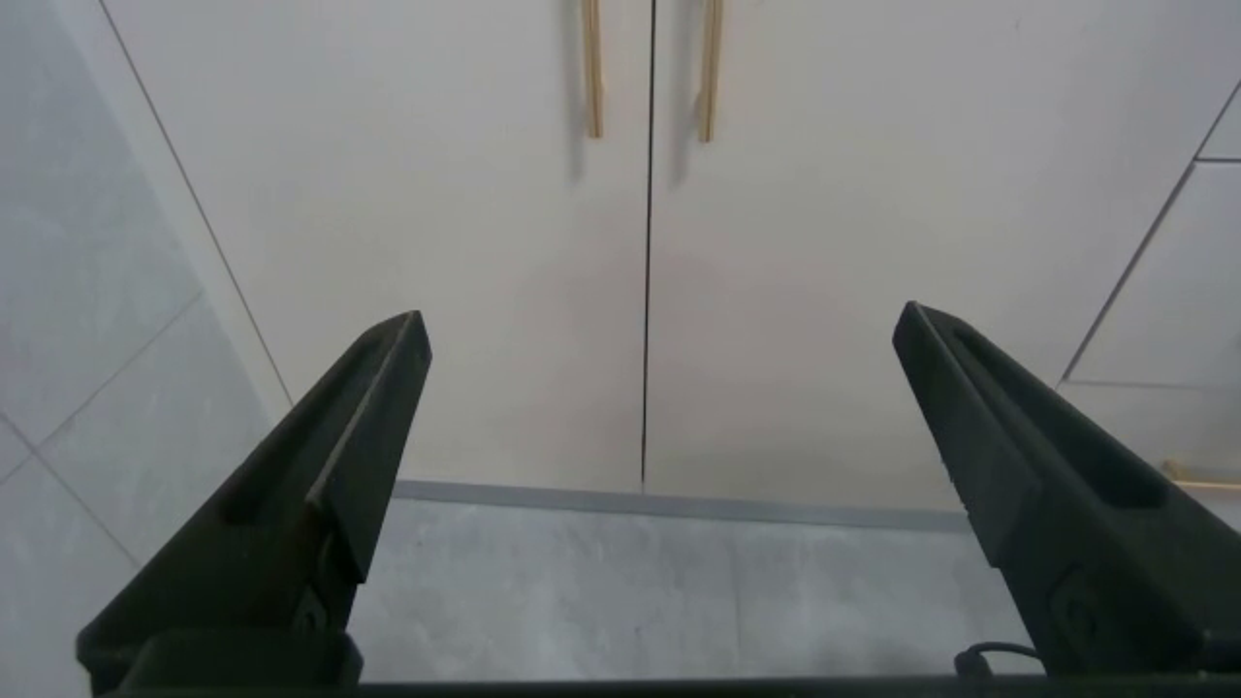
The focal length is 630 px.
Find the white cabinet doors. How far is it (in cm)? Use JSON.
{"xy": [776, 289], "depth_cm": 54.7}
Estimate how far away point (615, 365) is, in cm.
61.9
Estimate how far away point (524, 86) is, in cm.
45.2
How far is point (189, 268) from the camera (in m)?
0.579
